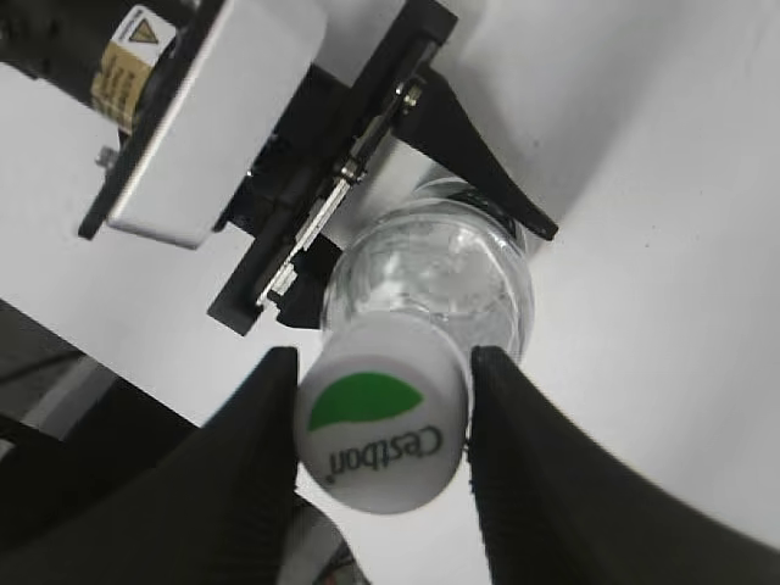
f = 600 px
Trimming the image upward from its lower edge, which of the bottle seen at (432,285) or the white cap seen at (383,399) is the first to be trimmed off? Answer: the white cap
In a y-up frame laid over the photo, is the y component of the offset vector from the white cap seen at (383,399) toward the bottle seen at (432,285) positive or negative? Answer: positive
